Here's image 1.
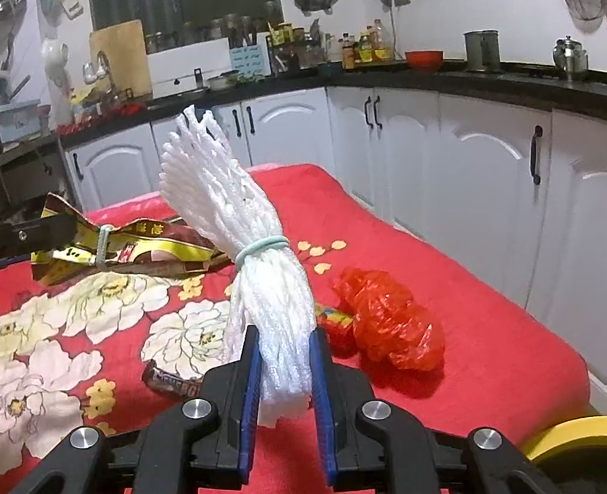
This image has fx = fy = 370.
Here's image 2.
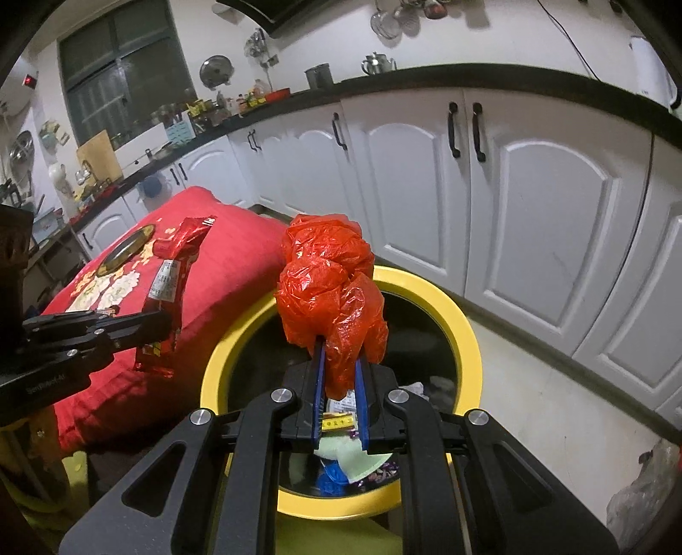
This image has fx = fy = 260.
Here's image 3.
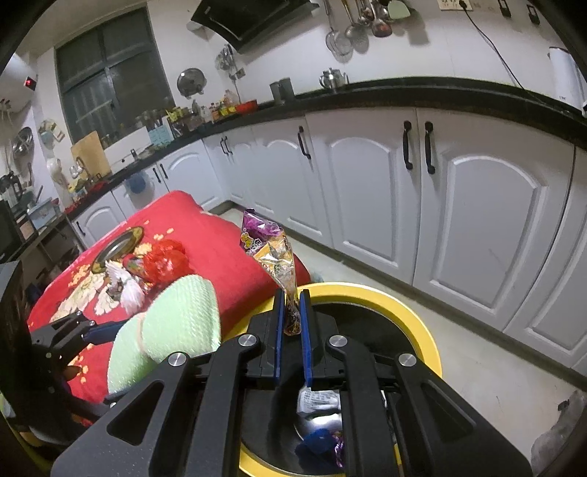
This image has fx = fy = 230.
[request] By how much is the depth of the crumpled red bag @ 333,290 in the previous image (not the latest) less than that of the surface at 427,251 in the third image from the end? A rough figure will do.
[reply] 11 inches
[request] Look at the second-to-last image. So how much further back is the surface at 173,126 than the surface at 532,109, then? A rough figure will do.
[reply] 50 inches
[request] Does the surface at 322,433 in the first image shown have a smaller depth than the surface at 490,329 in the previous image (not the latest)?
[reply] yes
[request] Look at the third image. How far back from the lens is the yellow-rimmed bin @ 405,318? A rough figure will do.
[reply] 9 inches
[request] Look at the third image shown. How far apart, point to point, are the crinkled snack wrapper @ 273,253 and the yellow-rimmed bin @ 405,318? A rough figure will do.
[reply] 8 inches
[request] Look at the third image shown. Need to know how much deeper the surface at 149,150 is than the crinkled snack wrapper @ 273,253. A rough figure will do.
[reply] 58 inches
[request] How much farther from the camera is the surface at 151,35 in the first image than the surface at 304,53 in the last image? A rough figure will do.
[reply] 30 inches
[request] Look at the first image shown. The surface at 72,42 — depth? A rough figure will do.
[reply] 61 inches
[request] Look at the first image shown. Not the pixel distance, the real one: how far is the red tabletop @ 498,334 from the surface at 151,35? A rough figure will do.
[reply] 90 inches
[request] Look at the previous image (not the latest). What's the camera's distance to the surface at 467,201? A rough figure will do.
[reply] 21 inches
